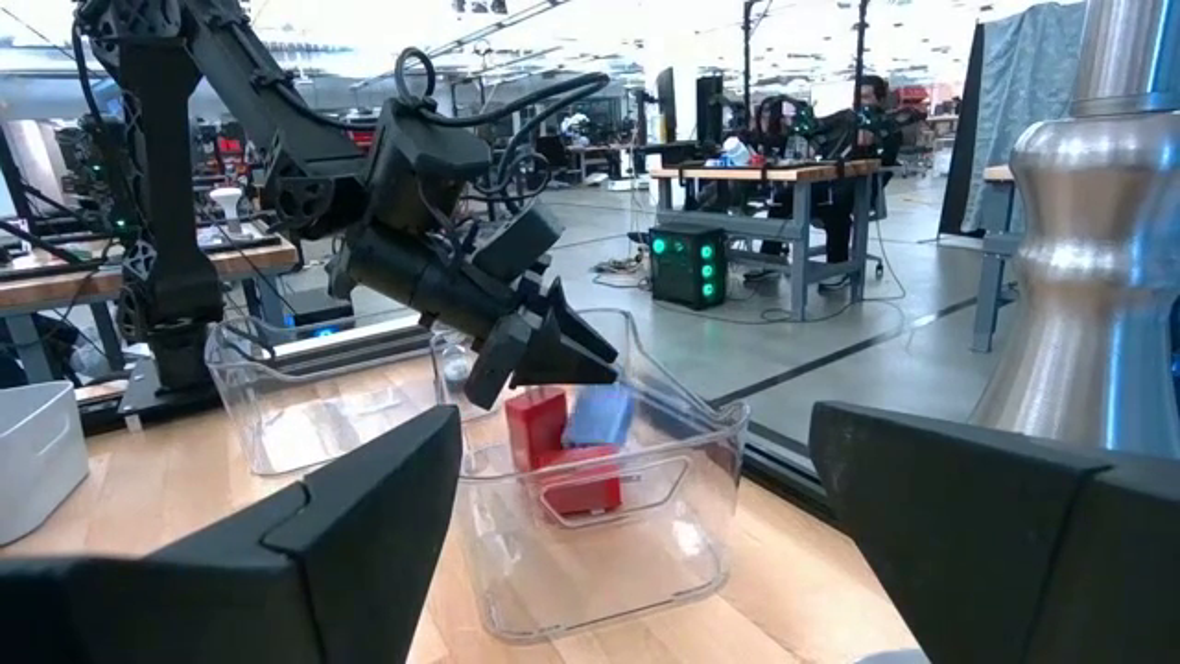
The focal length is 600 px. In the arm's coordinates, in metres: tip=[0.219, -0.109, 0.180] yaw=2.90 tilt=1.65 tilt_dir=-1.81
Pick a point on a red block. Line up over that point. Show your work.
Red block: at (537, 434)
Where the gripper would land: below the picture
Gap right in the picture ≈ -0.065 m
Gap up in the picture ≈ 0.327 m
Picture right, in the arm's axes = (cos(yaw), sin(yaw)) = (cos(2.90), sin(2.90)) = (-0.971, 0.239)
Picture up, in the arm's axes = (-sin(yaw), cos(yaw)) = (-0.239, -0.971)
Move = gap right × picture right + gap up × picture up = -0.065 × (-0.971, 0.239) + 0.327 × (-0.239, -0.971) = (-0.015, -0.333) m
Target = tip + move = (0.219, -0.109) + (-0.015, -0.333) = (0.204, -0.442) m
Length of the move = √((-0.015)² + (-0.333)²) = 0.333 m
Lined up to begin with (within 0.02 m)? 0.333 ≥ 0.02, so no
